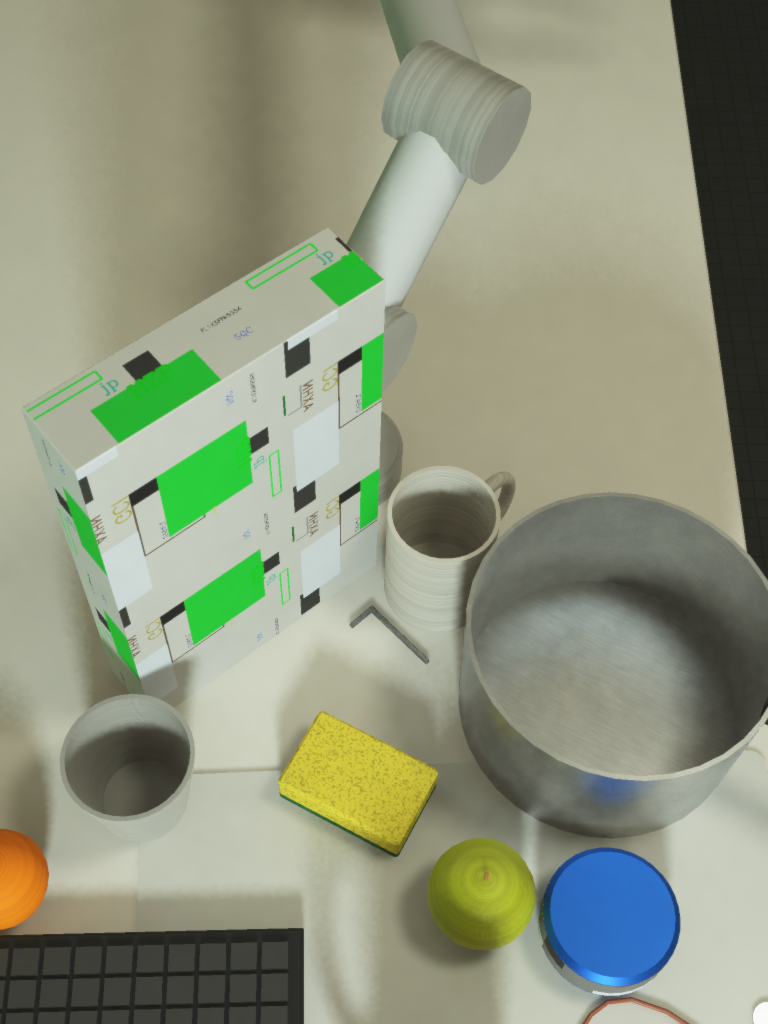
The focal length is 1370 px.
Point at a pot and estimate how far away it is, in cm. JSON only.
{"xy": [613, 662], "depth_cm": 96.6}
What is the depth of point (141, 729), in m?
0.891
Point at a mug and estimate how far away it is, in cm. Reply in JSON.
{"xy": [442, 530], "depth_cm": 100.1}
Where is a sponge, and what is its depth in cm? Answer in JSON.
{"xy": [358, 783], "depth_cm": 89.0}
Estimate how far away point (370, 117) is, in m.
1.253
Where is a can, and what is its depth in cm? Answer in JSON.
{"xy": [608, 921], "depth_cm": 84.0}
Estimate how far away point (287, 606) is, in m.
0.954
